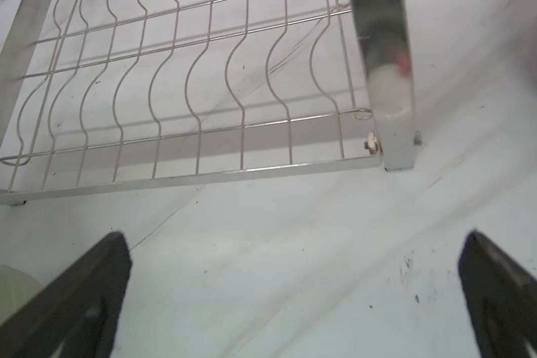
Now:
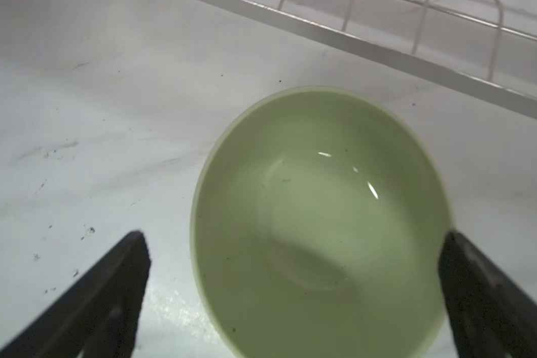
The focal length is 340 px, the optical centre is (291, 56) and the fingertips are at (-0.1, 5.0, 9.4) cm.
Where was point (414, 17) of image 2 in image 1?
[194, 143]
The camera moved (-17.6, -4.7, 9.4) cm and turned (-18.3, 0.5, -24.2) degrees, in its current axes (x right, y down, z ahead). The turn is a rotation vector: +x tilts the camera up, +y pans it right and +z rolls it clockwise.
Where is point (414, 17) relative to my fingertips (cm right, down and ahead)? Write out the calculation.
Match in image 1: (194, 143)
Lens distortion: small
Without the rotation = (194, 143) rotated by (18.3, -0.5, 24.2) degrees = (188, -12)
Shift in x = 188 - 414 = -226 px
Pixels from centre = 188 - 291 = -103 px
Depth = (focal length * move right - pixels from centre * move ahead) / shift = (340 * (-17.6) - (-103) * 9.4) / (-226) = (-5984 - (-968.2)) / (-226) = -5015.8 / (-226) = 22.2 cm
Right of the camera: about 8.1 cm
Down from the camera: about -2.4 cm
Offset = (right, down, depth) - fingertips = (8.1, -2.4, 22.2) - (-0.1, 5.0, 9.4) = (8.2, -7.4, 12.8) cm
Between the fingers? no
